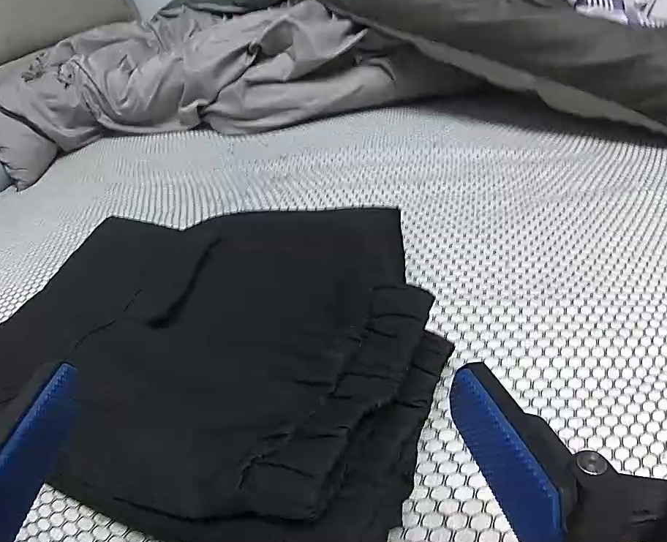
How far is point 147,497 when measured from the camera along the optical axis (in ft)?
0.501

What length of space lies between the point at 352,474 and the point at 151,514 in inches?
3.21

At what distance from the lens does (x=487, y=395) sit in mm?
95

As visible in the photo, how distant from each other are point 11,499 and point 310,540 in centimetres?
10.7

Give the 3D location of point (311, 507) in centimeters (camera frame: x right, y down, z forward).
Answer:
(-0.4, 8.0, 13.7)

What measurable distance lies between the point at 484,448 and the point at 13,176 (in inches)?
32.38

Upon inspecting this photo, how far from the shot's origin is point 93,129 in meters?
0.738

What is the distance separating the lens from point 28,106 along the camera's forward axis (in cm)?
64.6

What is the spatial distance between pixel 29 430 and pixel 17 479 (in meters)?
0.011

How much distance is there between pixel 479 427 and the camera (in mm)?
94

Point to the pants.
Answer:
[231,360]

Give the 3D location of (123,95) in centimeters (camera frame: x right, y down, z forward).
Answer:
(-37.4, -31.9, 70.3)

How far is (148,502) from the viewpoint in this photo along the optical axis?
0.151m

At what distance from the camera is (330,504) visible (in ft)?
0.479

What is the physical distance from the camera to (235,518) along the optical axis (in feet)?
0.473
